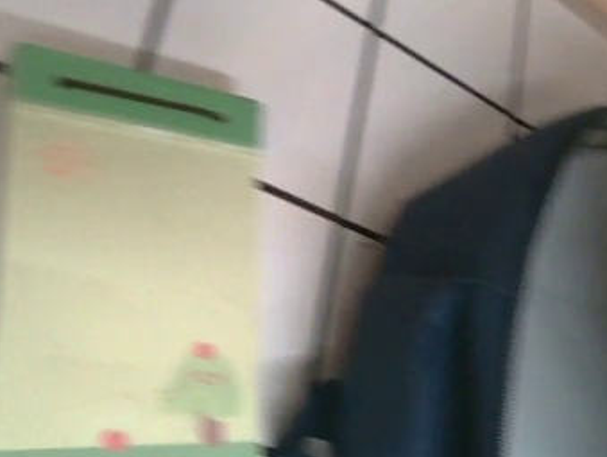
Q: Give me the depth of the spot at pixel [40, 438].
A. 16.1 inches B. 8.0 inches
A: B
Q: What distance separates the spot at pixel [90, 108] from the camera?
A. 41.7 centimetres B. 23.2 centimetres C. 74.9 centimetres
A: B
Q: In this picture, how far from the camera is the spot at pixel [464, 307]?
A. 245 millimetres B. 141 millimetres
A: A
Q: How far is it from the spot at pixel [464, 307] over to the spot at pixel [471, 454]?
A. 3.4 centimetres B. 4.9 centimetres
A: B
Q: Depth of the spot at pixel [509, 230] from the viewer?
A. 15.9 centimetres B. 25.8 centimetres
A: B
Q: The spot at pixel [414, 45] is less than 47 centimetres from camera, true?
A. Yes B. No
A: A
